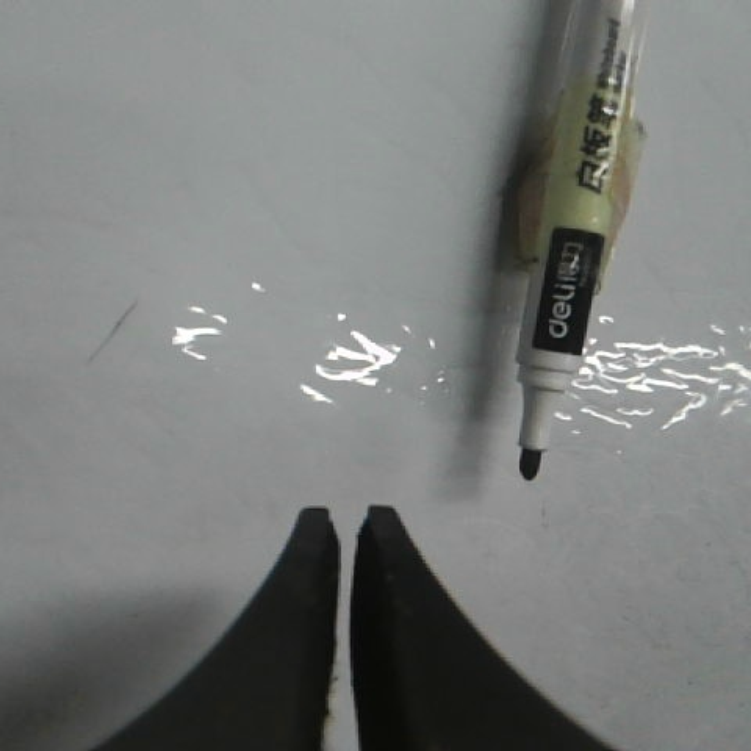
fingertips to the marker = Right: 5.4 cm, up: 4.3 cm, forward: 8.2 cm
